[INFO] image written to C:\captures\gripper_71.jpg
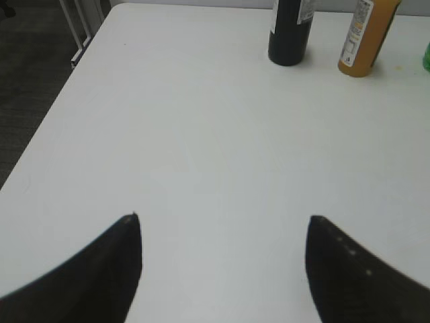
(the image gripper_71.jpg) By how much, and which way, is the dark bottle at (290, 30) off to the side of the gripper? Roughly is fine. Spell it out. right one hundred five millimetres
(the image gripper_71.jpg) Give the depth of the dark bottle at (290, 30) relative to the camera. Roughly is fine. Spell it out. four hundred eighty-four millimetres
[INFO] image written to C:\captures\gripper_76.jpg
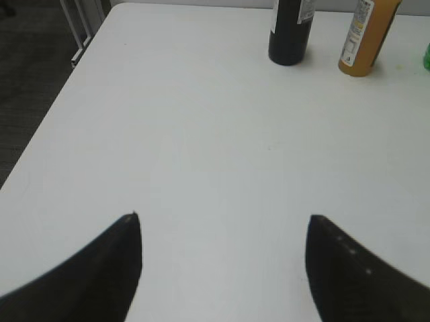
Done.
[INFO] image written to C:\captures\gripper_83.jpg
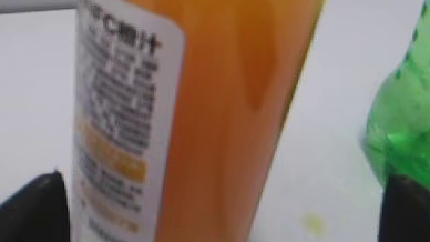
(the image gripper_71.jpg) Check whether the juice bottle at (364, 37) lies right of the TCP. yes
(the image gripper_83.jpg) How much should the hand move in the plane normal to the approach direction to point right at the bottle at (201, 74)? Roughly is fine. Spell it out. left four millimetres; up thirty-eight millimetres
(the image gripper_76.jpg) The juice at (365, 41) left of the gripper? no
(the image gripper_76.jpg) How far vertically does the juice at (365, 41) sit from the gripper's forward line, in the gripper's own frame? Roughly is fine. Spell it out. up fifty-one millimetres
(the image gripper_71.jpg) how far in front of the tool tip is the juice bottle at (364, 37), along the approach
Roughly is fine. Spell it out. three hundred ninety-two millimetres
